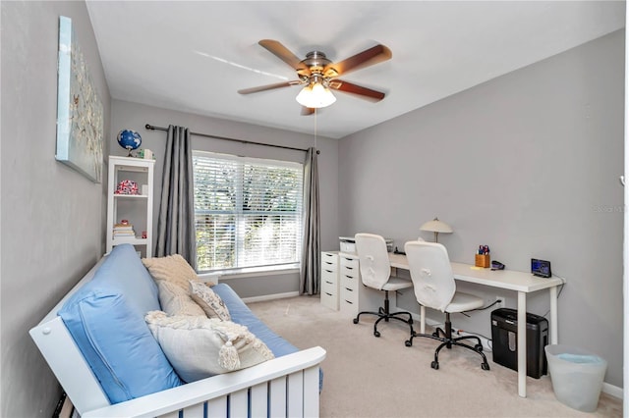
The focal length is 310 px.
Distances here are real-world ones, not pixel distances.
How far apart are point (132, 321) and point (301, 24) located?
195 cm

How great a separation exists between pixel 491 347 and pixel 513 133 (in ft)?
6.09

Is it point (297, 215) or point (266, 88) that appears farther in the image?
point (297, 215)

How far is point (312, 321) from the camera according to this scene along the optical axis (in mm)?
3414

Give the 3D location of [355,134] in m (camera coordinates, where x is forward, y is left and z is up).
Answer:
(4.59, -0.61, 1.10)

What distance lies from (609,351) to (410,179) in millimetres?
2230

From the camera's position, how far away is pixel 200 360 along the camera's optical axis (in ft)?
3.38

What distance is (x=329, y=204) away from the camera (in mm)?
4875

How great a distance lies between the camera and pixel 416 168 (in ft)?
11.8

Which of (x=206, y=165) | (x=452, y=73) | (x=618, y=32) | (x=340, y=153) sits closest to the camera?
(x=618, y=32)

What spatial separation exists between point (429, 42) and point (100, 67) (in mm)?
2578

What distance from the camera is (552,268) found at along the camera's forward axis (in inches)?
94.4

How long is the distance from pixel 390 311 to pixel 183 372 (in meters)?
3.08

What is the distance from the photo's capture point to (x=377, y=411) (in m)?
1.86

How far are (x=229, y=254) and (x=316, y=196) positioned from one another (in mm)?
1486

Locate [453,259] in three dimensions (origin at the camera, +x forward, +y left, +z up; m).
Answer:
(3.15, -1.42, -0.52)

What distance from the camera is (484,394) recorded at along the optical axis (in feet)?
6.66

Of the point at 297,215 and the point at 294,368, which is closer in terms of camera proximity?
the point at 294,368

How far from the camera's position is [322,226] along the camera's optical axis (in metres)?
4.79

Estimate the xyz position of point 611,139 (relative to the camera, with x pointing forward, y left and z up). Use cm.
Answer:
(208, -201, 47)

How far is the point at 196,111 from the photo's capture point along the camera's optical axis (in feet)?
12.2

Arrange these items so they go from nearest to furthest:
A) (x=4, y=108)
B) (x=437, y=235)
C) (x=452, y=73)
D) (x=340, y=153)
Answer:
1. (x=4, y=108)
2. (x=452, y=73)
3. (x=437, y=235)
4. (x=340, y=153)
